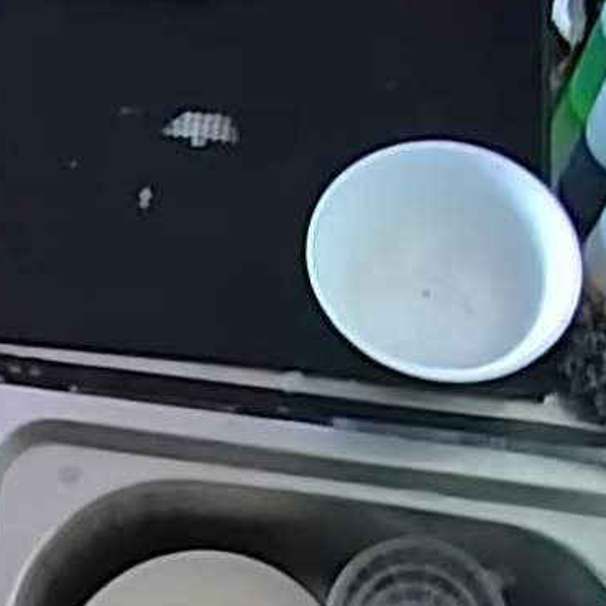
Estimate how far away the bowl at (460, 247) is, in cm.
69.3
